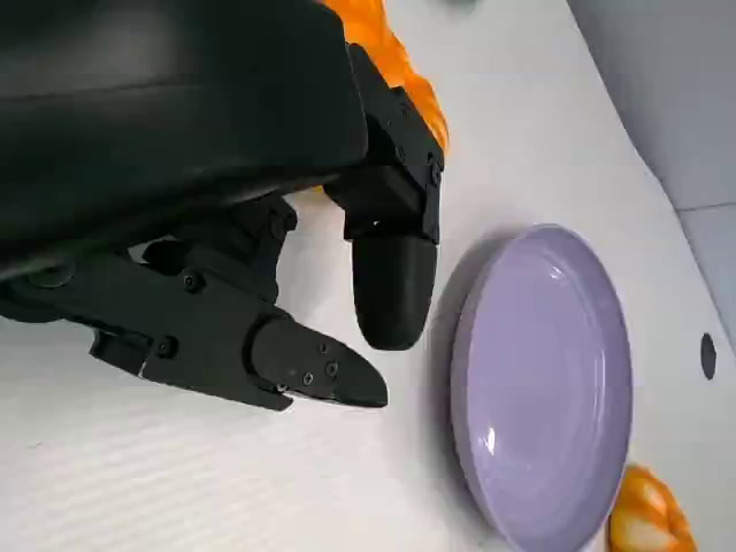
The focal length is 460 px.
**Question:** Seen from the camera, which is farther off, the lavender plate at pixel (550, 378) or the point at (308, 292)?
**Answer:** lavender plate at pixel (550, 378)

**Question:** Which is the more faraway one, the point at (152, 399) or the point at (451, 331)?
**Answer:** point at (451, 331)

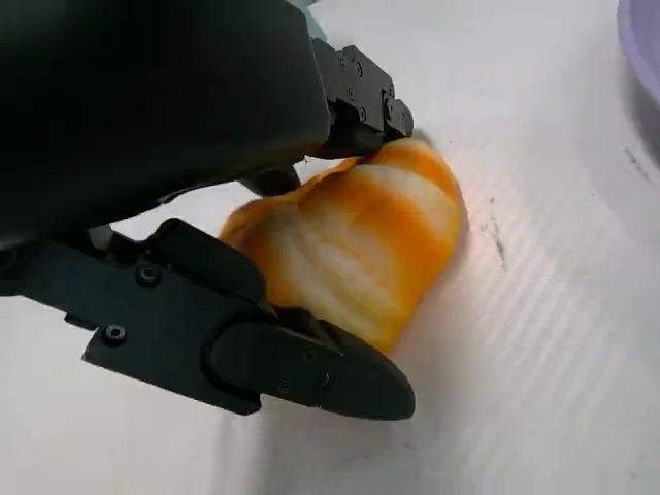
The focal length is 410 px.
**Question:** Seen from the camera, which is farther off, the point at (636, 203) or the point at (203, 306)?
**Answer:** point at (636, 203)

**Question:** Which is the more faraway one, the point at (593, 384) or the point at (598, 210)?
**Answer:** point at (598, 210)

